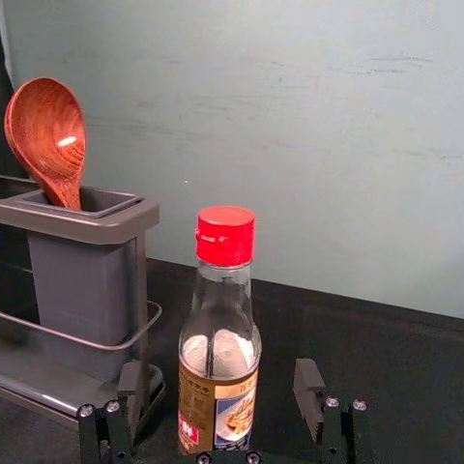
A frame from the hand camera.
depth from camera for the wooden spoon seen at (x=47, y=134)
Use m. 0.26 m
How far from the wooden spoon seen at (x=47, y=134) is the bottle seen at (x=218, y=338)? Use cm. 18 cm
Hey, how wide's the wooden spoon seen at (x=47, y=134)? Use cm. 5 cm
